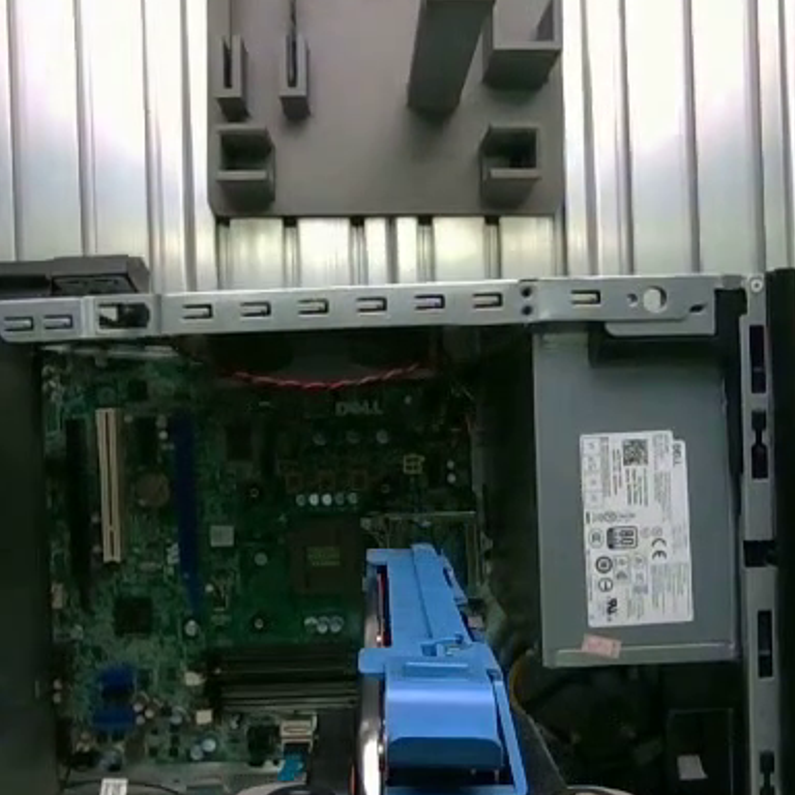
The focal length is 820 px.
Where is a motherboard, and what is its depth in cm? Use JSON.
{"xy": [218, 504], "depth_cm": 46.5}
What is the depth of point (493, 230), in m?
0.488
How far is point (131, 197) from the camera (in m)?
0.482
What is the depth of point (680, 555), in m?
0.327
